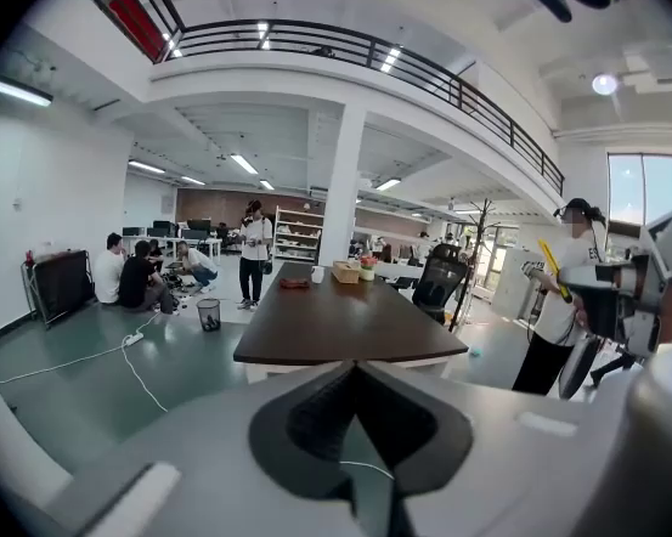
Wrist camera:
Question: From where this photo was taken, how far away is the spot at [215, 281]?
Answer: Measured from the camera, the spot at [215, 281] is 3.56 meters away.

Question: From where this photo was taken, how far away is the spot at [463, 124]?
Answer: Measured from the camera, the spot at [463, 124] is 1.46 meters away.

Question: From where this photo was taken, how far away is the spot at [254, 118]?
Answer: Measured from the camera, the spot at [254, 118] is 2.10 meters away.

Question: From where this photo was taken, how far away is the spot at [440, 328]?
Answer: Measured from the camera, the spot at [440, 328] is 0.68 meters away.

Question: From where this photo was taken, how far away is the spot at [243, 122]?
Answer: Measured from the camera, the spot at [243, 122] is 2.19 meters away.

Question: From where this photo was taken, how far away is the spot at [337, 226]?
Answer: Measured from the camera, the spot at [337, 226] is 1.66 meters away.

